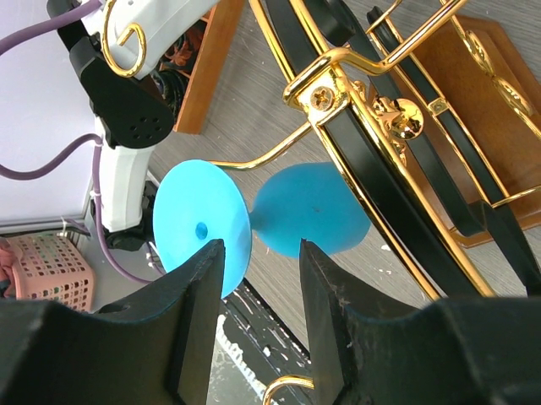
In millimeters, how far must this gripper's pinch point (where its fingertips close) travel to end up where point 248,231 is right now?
11

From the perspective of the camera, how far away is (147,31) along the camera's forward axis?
0.266m

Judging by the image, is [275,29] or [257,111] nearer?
[275,29]

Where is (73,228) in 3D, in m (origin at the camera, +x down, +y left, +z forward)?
(0.057, 0.506, 0.864)

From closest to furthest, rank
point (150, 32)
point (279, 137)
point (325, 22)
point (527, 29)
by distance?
point (325, 22) < point (150, 32) < point (527, 29) < point (279, 137)

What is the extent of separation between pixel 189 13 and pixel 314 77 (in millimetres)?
225

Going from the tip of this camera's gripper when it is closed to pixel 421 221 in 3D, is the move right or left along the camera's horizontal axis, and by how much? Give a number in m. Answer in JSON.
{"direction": "right", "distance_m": 0.050}

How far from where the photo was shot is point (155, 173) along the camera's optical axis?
66.6 centimetres

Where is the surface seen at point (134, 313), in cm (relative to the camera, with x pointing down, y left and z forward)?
(2.2, 2.7, 6.7)

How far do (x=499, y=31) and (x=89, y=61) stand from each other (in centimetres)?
35.5

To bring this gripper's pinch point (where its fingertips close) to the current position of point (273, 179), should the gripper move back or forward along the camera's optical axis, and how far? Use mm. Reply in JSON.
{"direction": "forward", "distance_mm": 94}

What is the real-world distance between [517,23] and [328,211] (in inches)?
10.10

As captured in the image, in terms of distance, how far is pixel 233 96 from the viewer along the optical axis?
1.701 feet

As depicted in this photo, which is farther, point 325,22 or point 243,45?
point 243,45

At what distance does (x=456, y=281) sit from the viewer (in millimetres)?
106

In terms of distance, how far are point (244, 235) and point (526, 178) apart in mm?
272

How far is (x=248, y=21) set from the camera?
0.489m

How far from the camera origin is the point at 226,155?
537mm

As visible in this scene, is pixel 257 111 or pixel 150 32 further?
pixel 257 111

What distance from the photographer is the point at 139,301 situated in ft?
0.256

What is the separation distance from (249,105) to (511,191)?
1.145ft

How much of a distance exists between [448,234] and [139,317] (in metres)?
0.089

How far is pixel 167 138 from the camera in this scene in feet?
2.077

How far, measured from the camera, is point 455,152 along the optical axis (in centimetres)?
31.0

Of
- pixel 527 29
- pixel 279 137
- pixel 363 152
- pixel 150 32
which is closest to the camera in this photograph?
pixel 363 152

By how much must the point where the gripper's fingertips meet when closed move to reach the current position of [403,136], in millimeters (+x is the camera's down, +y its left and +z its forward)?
(-54, -73, 21)

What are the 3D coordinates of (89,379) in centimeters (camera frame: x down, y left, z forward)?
(2.2, 2.3, 4.3)
